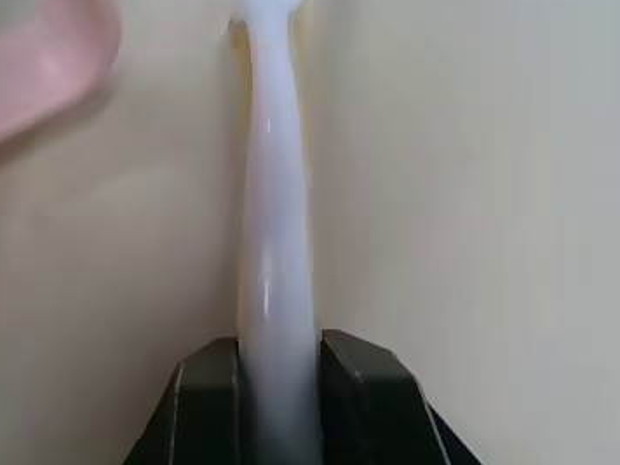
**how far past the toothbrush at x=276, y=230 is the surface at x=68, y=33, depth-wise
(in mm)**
Approximately 29 mm

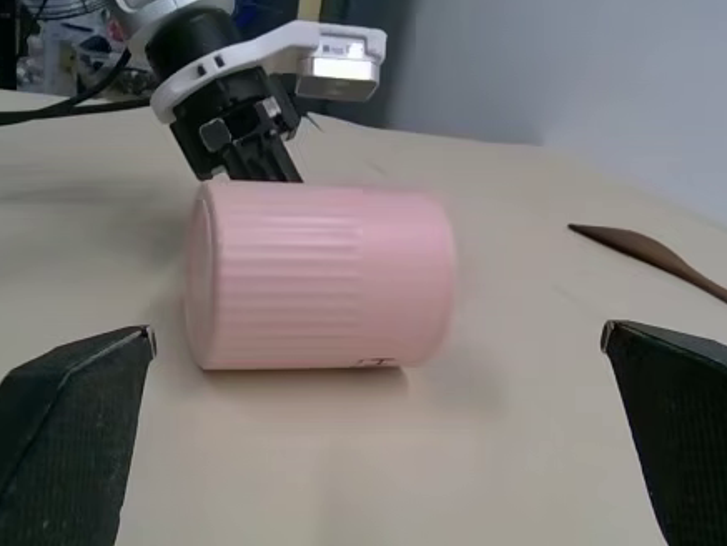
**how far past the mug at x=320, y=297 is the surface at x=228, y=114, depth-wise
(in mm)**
Approximately 65 mm

